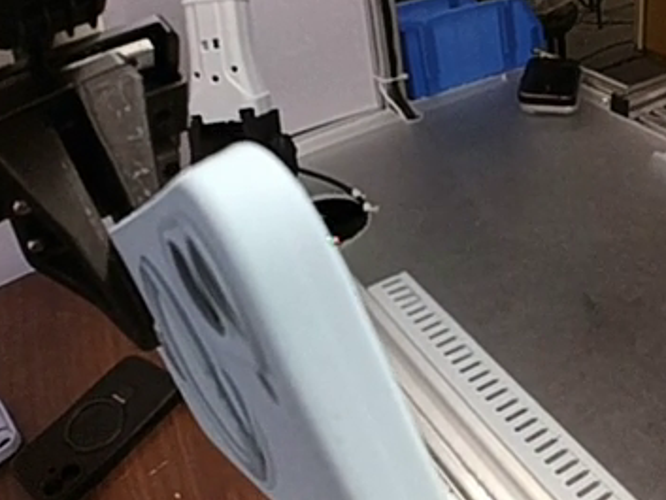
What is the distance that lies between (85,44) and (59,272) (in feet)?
0.249

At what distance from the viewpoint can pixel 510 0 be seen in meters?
0.818

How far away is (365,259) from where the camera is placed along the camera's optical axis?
0.588 metres

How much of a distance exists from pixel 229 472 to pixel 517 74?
0.700 m

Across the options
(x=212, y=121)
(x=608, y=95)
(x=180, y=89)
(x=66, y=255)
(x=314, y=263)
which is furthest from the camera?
(x=608, y=95)

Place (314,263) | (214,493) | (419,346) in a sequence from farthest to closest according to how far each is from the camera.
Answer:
(419,346) → (214,493) → (314,263)

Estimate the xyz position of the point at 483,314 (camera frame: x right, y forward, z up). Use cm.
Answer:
(12.1, 50.1, -5.2)

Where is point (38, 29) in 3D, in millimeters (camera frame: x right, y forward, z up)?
(-84, 159, 60)

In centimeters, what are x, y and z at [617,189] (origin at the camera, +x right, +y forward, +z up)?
(29.0, 60.2, 6.2)

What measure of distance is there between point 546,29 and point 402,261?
1.008 metres

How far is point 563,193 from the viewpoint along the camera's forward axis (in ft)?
2.014

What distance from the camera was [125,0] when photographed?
0.647 meters

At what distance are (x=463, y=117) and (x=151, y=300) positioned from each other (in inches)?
26.98

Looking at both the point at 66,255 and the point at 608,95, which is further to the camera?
the point at 608,95

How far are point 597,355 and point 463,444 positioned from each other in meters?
0.125

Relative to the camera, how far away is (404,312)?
1.712 ft

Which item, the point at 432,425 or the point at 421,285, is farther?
the point at 421,285

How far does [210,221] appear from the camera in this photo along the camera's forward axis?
0.078m

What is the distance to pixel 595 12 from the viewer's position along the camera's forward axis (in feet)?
10.937

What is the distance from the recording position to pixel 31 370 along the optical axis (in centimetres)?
55.2

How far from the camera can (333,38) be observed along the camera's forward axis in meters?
0.775

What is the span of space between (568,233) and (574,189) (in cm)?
7.9

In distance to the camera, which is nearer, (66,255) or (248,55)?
(66,255)
